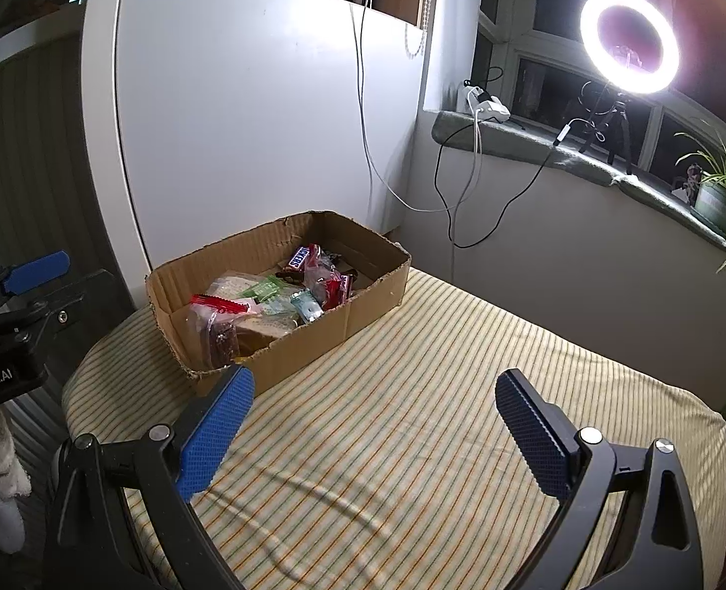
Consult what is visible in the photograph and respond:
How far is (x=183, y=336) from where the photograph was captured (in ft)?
0.941

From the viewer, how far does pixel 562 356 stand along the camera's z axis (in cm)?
30.5

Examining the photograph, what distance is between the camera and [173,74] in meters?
0.217

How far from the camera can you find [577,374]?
0.930 feet

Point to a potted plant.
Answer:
[719,194]

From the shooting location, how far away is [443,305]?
1.199ft

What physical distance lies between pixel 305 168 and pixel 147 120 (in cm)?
27.0

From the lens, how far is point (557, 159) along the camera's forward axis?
0.480 meters

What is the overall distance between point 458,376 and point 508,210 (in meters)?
0.470

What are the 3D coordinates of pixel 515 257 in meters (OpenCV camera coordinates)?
(0.350, -0.085, 0.641)

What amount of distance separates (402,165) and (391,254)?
0.418m

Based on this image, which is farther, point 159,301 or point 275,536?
point 159,301

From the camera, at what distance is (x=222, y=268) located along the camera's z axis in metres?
0.343

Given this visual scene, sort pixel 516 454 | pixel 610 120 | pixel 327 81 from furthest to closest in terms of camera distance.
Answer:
pixel 610 120 > pixel 327 81 > pixel 516 454

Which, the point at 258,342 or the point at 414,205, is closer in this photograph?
the point at 258,342

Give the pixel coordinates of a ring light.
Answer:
(629, 40)

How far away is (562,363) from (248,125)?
1.600ft

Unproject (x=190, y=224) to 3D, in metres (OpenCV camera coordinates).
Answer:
(-0.220, -0.087, 0.337)

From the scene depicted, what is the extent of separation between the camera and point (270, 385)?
0.839 ft

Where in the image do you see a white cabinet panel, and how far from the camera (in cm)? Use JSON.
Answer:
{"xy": [251, 139], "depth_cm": 35.1}
